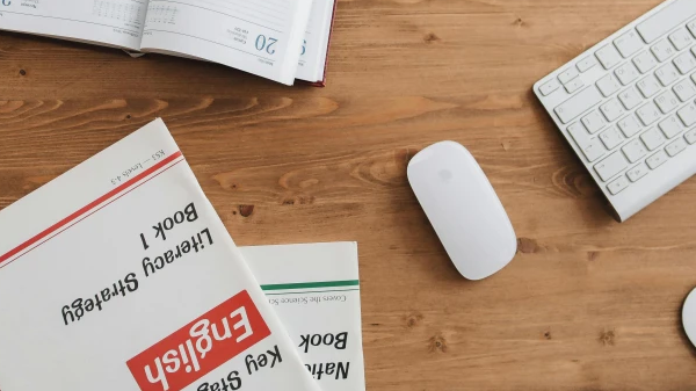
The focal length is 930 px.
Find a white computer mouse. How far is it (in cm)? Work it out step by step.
Pixel: (463, 209)
Endpoints: (428, 147), (497, 272)
Size in pixels = √((497 - 428)² + (272 - 147)²) = 143 px
Actual size ≈ 11.2 cm
Distance from the camera = focal length · actual size / size in pixels = 930 · 11.2 / 143 = 72.8 cm
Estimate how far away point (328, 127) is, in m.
0.765
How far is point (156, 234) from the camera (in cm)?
74.1
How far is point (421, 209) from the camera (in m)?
0.760
